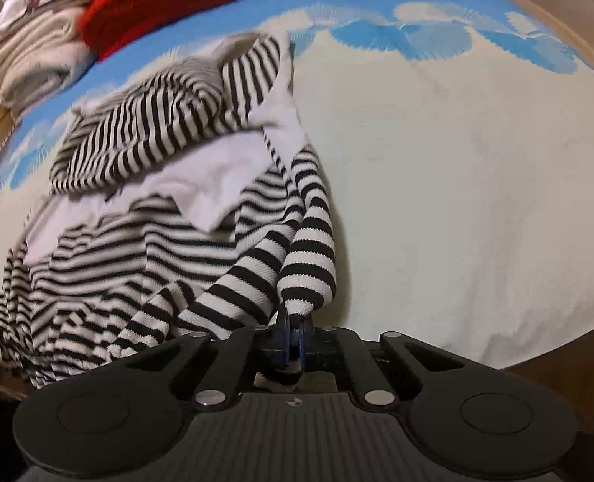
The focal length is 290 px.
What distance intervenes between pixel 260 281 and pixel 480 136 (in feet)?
0.86

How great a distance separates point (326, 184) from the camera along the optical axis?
0.810ft

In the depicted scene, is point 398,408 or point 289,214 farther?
point 289,214

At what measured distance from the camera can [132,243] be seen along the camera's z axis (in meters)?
0.25

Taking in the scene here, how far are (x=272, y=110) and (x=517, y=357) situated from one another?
325mm

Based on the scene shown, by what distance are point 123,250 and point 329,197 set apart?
0.669ft

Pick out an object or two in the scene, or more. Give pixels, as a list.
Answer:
- red garment [145, 17]

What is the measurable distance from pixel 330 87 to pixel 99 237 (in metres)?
0.31

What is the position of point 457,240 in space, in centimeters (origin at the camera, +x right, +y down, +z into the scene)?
(12.6, -0.1, 20.0)

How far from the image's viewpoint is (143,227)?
252 millimetres

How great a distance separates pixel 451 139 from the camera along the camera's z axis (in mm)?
245

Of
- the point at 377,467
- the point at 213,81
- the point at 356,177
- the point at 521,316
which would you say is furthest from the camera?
the point at 213,81

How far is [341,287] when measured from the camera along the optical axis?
20.4cm

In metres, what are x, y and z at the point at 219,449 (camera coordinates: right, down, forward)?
(-0.014, 0.038, 0.040)

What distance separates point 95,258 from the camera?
0.24m

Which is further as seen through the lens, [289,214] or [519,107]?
[519,107]

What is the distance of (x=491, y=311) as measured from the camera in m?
0.17

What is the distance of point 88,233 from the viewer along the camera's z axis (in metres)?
0.27
